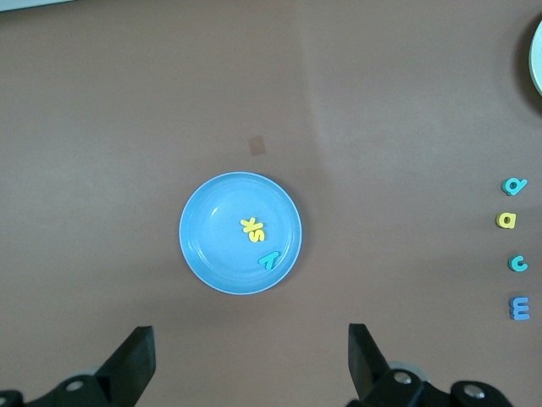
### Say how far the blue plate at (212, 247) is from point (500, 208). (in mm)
Around 469 millimeters.

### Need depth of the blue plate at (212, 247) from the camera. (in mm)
Around 550 millimeters.

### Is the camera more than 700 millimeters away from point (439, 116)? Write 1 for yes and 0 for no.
0

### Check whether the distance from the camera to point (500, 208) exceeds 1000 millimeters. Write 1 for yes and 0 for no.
0

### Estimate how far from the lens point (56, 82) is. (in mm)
Around 563 millimeters.

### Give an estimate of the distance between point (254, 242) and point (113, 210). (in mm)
Around 252 millimeters.

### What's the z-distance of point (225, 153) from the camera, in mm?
Around 547 millimeters.

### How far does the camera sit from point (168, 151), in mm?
Around 554 millimeters.

